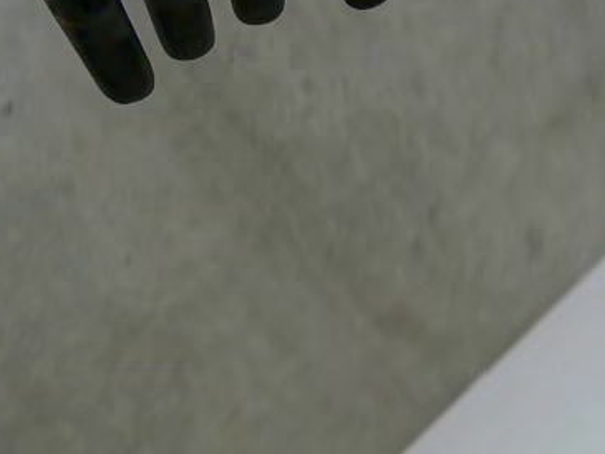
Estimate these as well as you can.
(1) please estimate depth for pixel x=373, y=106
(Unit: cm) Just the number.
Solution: 68.8
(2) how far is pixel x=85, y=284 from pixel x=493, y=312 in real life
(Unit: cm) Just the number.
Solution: 40.9
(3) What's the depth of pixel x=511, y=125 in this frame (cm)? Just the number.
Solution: 71.7
